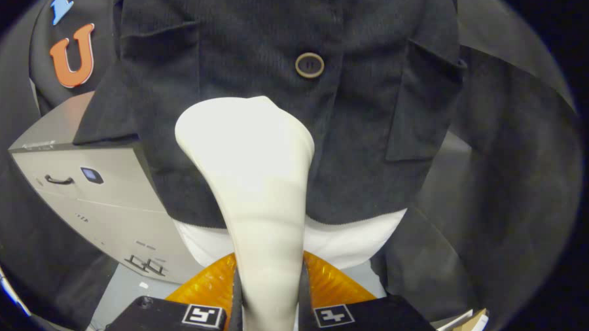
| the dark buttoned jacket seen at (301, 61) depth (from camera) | 0.145 meters. |
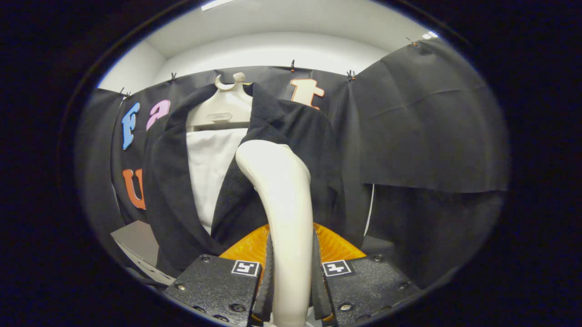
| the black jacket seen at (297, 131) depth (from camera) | 0.217 meters. |
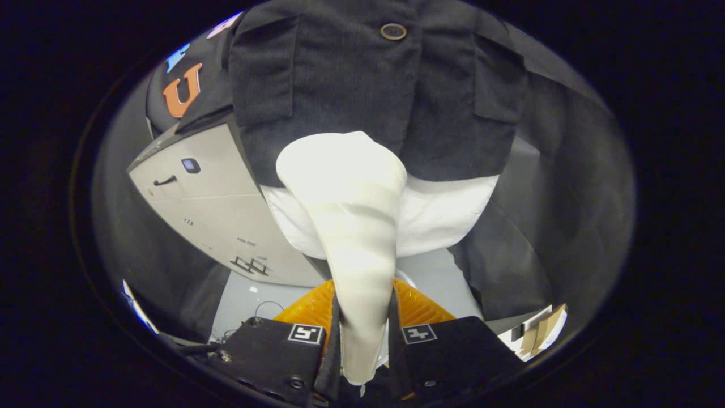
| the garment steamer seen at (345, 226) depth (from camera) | 0.115 meters. |
